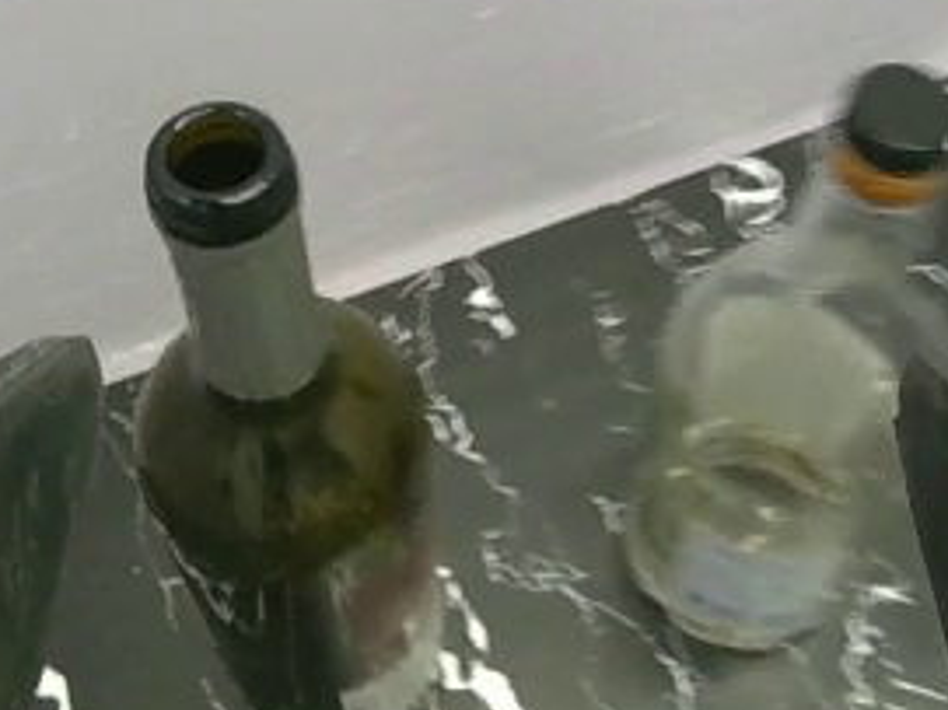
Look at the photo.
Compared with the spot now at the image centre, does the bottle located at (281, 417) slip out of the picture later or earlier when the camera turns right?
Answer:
earlier
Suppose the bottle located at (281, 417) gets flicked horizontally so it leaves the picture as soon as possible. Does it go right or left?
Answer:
left
